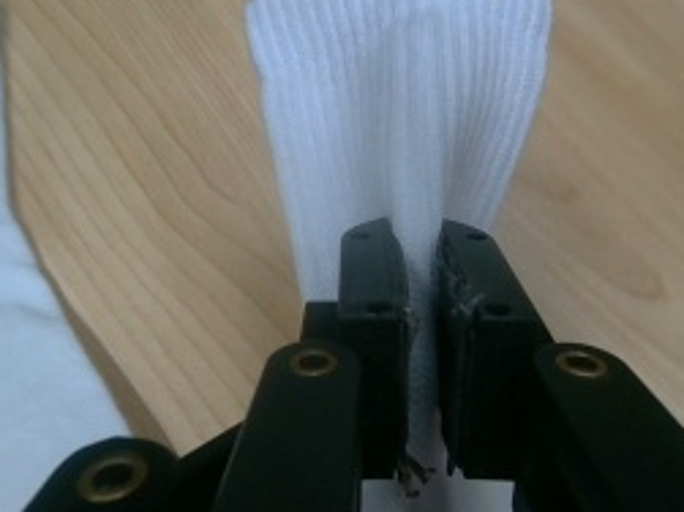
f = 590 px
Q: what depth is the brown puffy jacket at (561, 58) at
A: Not visible
